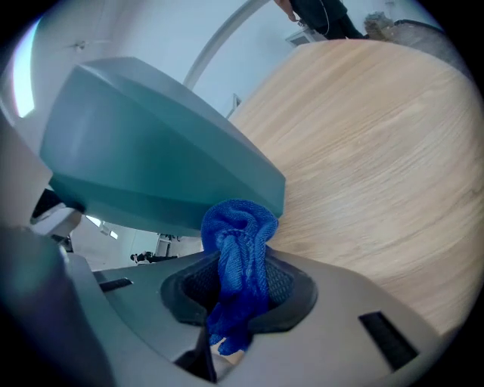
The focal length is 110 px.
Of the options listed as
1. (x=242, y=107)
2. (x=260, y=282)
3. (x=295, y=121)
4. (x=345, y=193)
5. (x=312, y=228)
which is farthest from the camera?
(x=242, y=107)

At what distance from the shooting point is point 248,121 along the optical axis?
455 millimetres

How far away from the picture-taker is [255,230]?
0.09 meters

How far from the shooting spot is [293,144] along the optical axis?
0.21 m

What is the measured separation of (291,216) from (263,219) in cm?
9.8

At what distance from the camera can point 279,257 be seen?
73mm

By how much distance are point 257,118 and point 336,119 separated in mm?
307

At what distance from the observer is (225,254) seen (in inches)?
3.09

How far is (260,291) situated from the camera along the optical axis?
0.224ft

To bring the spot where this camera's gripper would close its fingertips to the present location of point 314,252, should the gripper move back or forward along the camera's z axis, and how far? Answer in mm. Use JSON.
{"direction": "forward", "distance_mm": 21}

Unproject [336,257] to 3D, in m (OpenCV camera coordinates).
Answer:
(0.118, 0.080, 0.103)

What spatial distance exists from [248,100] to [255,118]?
1.105 ft

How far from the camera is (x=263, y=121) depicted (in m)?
0.34

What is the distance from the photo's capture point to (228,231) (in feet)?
0.30

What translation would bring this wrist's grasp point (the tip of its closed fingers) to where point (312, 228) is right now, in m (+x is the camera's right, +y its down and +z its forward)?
(0.110, -0.001, 0.035)

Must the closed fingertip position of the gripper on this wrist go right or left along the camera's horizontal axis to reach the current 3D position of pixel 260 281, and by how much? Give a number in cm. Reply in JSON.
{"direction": "right", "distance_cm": 2.3}

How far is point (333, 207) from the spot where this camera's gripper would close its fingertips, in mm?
137

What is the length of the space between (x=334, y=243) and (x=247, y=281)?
0.396 ft

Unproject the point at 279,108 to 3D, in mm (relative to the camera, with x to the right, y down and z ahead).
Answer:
(120, -251, 285)

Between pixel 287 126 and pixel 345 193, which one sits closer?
pixel 345 193

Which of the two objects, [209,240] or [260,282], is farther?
[209,240]

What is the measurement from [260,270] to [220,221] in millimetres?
52

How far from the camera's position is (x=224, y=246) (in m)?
0.08

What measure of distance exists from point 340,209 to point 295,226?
6.8 centimetres

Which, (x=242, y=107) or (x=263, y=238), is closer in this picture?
(x=263, y=238)

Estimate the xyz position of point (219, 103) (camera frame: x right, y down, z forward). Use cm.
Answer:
(-34.0, -150.4, 165.8)

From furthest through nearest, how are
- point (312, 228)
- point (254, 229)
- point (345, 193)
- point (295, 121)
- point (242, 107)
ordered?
point (242, 107), point (295, 121), point (312, 228), point (345, 193), point (254, 229)
